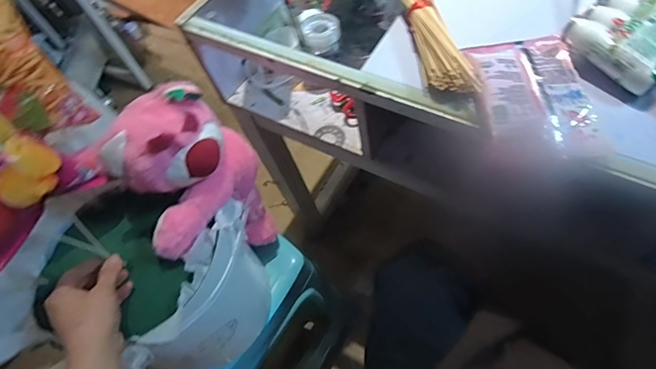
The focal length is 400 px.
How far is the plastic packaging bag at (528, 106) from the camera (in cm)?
45.1
